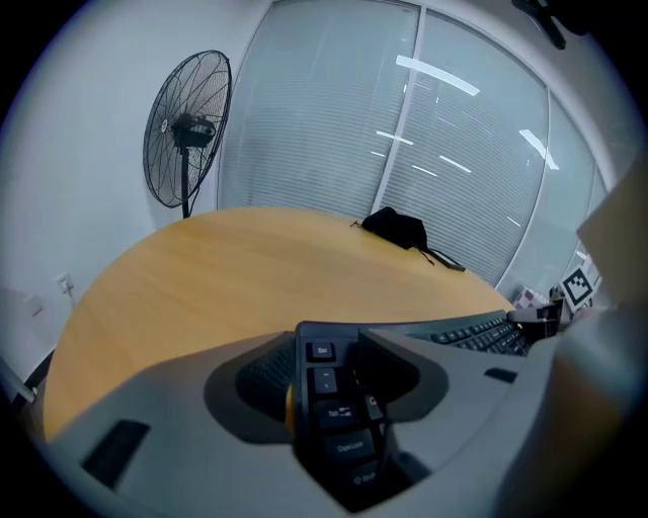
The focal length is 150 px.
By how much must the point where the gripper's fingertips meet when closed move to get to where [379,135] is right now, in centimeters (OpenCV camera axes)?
(26.3, -67.3, 50.0)

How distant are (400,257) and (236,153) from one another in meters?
1.09

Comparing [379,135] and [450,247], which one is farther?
[450,247]

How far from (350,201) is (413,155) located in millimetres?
410

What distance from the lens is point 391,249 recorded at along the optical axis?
40.9cm

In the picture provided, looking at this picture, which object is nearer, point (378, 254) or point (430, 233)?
point (378, 254)

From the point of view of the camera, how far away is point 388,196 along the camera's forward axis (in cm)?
73.7

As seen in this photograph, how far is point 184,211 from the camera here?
0.62 metres

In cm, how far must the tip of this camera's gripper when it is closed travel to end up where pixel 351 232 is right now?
38.8

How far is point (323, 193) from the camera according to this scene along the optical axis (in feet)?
2.62

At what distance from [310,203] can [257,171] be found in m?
0.39

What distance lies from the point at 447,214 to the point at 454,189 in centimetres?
14.4

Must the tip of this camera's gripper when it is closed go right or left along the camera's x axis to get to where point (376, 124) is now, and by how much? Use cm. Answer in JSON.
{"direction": "right", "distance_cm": 24.8}

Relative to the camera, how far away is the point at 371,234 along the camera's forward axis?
52.3cm

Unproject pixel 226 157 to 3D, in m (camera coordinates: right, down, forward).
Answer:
(-0.650, -0.680, 0.798)

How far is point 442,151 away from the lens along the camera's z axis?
22.19 inches

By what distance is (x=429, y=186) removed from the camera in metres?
0.66

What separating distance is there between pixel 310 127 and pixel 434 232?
2.916 feet

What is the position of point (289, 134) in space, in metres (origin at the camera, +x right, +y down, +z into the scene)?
(-0.193, -0.689, 0.687)

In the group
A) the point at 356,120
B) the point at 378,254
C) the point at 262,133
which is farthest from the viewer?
the point at 262,133

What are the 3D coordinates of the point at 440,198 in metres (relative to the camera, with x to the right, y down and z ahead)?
(0.623, -0.326, 0.670)

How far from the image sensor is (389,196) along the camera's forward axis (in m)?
0.74

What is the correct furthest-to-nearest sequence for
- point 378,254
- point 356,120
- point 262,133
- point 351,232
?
point 262,133
point 356,120
point 351,232
point 378,254

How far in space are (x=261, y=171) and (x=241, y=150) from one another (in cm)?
21.2

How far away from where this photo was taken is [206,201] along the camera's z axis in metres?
0.87
